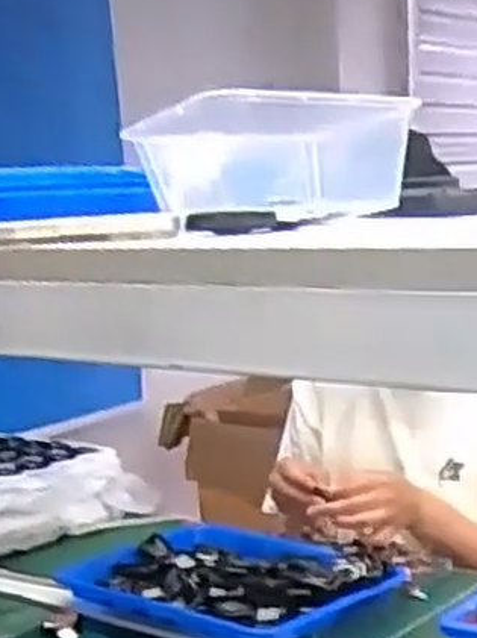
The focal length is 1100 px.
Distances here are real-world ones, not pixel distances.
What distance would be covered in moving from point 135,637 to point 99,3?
64.31 inches

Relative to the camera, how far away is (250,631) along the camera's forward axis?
0.993 meters

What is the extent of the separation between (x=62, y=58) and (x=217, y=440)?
85.7 centimetres

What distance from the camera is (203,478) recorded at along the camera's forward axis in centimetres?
249.0

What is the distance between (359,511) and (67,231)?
0.696 m

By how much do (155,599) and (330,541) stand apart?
10.15 inches

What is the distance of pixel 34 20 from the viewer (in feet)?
7.280

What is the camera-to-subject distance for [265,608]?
1066 mm

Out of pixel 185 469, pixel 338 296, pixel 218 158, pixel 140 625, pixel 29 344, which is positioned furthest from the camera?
pixel 185 469

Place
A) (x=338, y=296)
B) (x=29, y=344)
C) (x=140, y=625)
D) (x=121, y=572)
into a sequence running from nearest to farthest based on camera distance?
(x=338, y=296) → (x=29, y=344) → (x=140, y=625) → (x=121, y=572)

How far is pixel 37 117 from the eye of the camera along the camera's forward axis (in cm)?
225.8

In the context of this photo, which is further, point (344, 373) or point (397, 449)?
point (397, 449)

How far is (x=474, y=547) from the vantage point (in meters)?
1.186

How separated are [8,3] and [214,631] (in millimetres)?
1475

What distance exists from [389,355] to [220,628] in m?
0.627

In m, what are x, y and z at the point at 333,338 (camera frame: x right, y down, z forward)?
(0.040, 0.009, 0.464)

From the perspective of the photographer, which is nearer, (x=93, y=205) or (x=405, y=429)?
(x=93, y=205)

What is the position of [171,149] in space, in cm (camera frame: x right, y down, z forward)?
(-3.9, -9.8, 67.8)

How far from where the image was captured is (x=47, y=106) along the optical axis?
2279mm

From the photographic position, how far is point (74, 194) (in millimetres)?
714

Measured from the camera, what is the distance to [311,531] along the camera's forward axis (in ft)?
4.120

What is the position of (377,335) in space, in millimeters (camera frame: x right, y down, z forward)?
(57, 7, 451)
